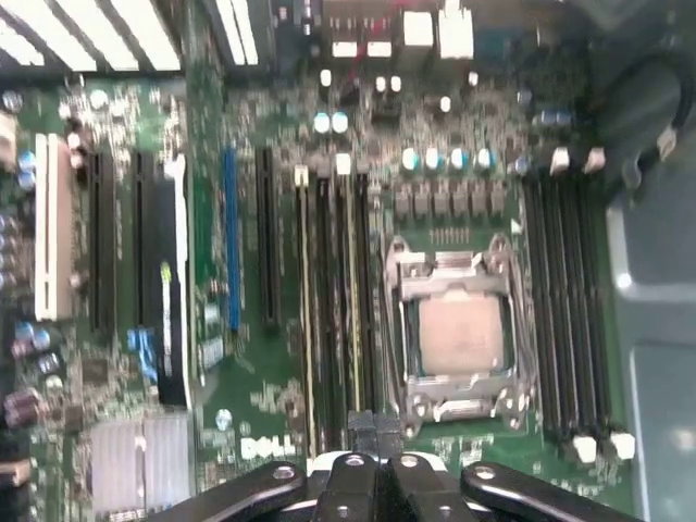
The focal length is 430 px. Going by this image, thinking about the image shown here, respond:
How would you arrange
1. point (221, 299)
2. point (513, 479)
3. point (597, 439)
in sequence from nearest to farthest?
point (513, 479), point (221, 299), point (597, 439)

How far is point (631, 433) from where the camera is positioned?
22.6 cm

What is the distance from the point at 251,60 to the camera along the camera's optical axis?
21.6 cm

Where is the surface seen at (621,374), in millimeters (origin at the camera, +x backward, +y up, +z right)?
(-231, -58, 149)

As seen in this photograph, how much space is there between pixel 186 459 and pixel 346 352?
9.0cm

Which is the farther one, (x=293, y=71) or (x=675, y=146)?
(x=293, y=71)

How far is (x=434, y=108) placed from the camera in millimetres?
236

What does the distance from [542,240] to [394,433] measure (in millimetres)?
144

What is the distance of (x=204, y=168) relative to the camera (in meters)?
0.17

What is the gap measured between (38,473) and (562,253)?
0.29 metres

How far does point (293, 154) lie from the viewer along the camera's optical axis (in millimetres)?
227

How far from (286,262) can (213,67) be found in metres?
0.10

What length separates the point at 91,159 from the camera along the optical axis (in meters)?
0.21

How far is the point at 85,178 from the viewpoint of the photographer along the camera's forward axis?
215mm

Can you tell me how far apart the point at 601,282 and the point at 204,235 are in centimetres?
20.9

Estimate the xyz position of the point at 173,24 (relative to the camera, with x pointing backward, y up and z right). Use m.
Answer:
(-0.187, 0.106, -0.076)

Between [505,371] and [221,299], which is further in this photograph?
[505,371]

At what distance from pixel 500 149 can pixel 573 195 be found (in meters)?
0.05

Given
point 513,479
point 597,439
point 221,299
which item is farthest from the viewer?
point 597,439

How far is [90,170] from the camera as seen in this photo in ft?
0.69

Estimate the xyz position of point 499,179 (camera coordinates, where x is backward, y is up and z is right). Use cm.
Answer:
(-23.7, 4.8, 8.5)

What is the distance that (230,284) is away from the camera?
21.0 cm

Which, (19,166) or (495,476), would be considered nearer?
(495,476)
